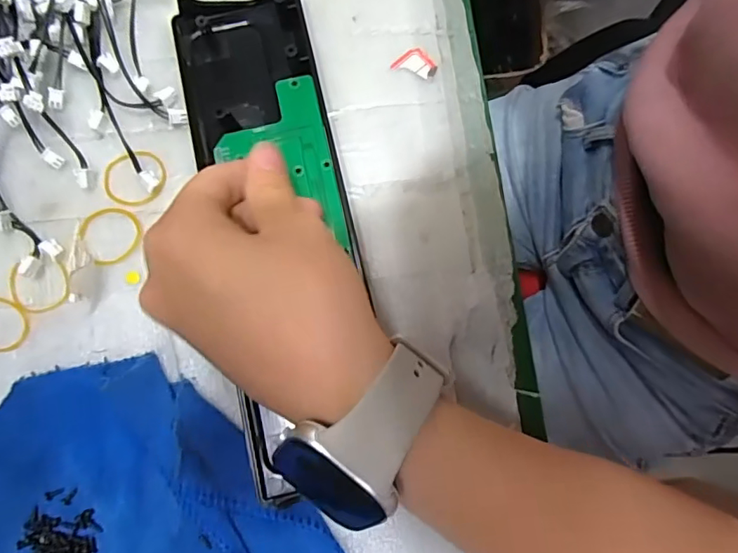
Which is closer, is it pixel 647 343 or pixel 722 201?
pixel 722 201

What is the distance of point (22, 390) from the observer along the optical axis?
22.2 cm

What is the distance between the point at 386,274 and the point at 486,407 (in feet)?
0.257

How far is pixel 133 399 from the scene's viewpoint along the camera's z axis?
22.2 centimetres

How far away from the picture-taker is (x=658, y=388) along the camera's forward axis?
410 millimetres

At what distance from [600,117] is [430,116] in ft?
0.719

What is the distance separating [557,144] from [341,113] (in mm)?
271

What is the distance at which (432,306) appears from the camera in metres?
0.241

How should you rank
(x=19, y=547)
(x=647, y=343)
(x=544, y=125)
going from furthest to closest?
(x=544, y=125) → (x=647, y=343) → (x=19, y=547)

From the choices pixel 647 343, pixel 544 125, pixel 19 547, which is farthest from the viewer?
pixel 544 125

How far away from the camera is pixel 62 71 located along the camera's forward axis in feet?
0.856

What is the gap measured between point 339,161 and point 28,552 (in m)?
0.221

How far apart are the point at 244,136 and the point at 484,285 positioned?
13.7 cm

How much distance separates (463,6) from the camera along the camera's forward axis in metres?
0.280

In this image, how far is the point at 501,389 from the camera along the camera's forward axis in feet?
0.780

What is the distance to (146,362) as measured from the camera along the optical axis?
0.229 meters

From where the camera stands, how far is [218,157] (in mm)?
243

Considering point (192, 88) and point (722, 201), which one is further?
point (192, 88)

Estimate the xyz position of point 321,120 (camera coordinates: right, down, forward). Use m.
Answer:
(-0.023, -0.076, 0.246)

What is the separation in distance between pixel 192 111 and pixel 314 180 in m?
0.077

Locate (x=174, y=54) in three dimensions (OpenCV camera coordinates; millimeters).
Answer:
(-104, -119, 271)

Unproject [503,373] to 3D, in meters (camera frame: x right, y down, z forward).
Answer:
(0.064, 0.046, 0.238)

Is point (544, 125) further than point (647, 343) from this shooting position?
Yes
